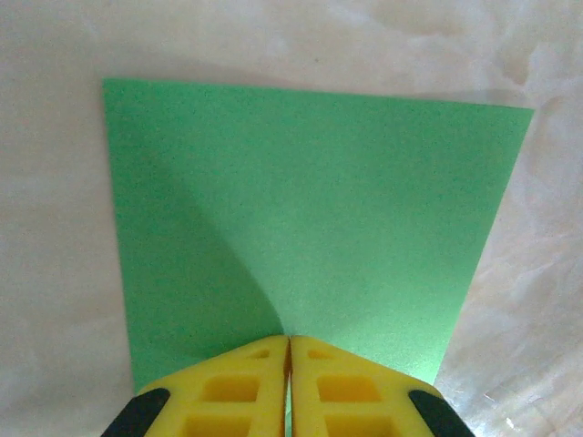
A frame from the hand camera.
**Question:** which one is more distant pixel (72, 262) or pixel (496, 116)
**Answer:** pixel (496, 116)

**Question:** Depth of the sheet at (310, 209) from the viewer? (Unit: centimeters) Leave out the unit.
**Answer:** 7.8

**Question:** So how far away from us is pixel (209, 98) in this picture? (Unit: centimeters) Leave out the unit.
**Answer:** 6.0

**Question:** What distance separates pixel (162, 394) from the camera? (Unit: centimeters) Leave out the unit.
**Answer:** 6.2

